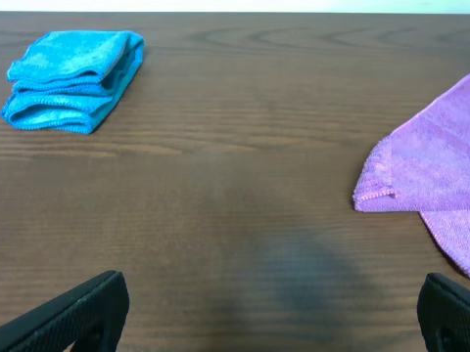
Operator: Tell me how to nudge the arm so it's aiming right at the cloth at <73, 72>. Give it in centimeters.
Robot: Left: 19.3 centimeters / up: 2.8 centimeters.
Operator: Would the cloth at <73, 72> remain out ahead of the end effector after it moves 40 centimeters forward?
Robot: No.
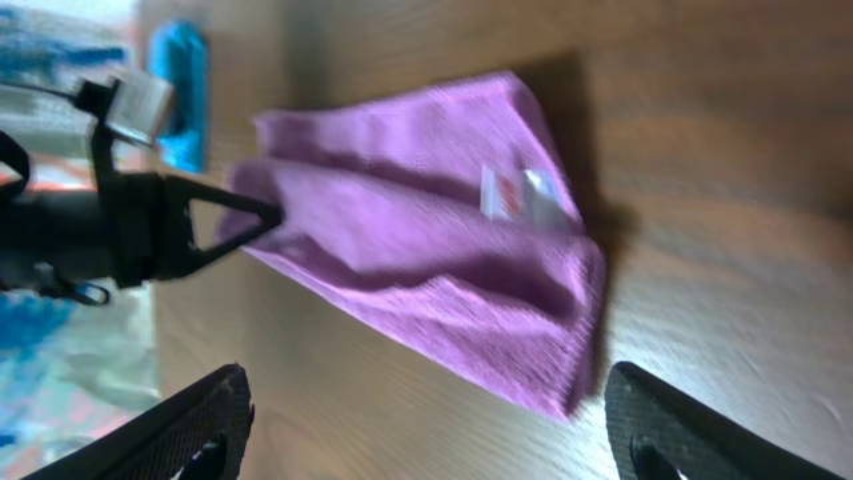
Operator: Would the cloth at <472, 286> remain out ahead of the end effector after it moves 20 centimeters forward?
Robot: No.
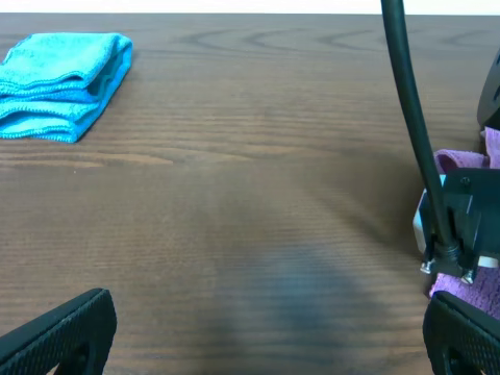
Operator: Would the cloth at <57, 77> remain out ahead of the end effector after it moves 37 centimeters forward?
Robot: No.
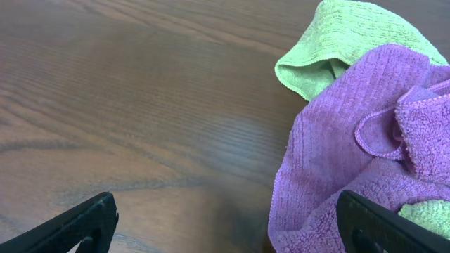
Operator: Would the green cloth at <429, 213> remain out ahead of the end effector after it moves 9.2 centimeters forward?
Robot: No.
